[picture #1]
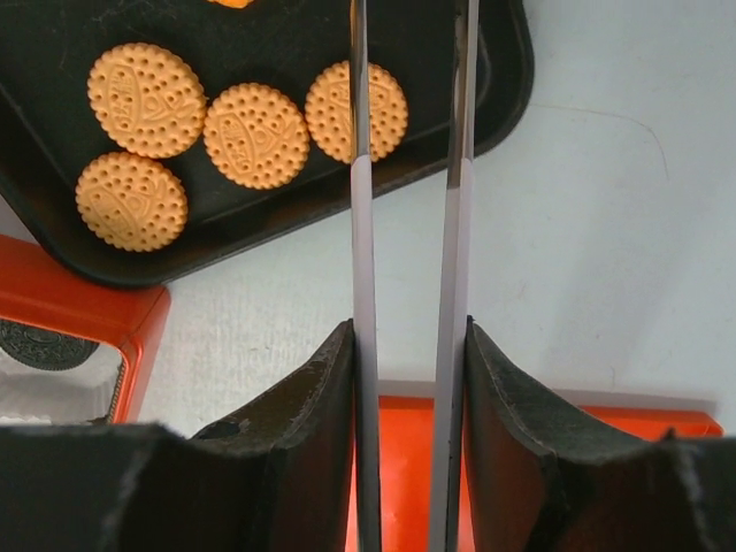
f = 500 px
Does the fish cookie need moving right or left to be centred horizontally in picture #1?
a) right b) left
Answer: a) right
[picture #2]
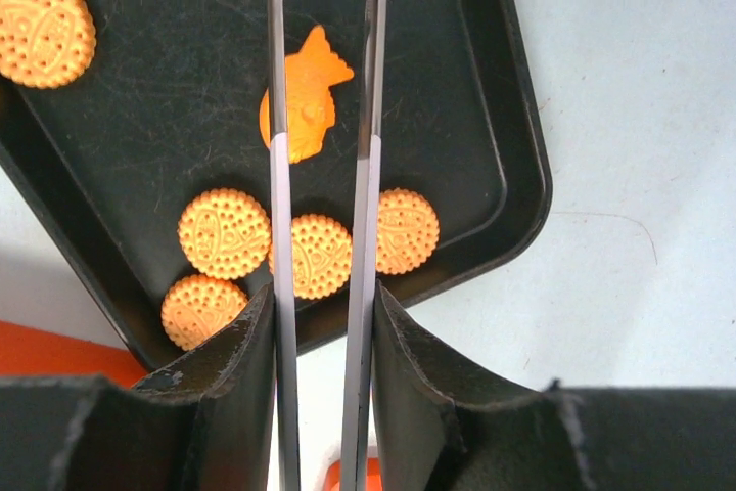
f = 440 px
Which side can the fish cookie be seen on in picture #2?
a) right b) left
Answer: b) left
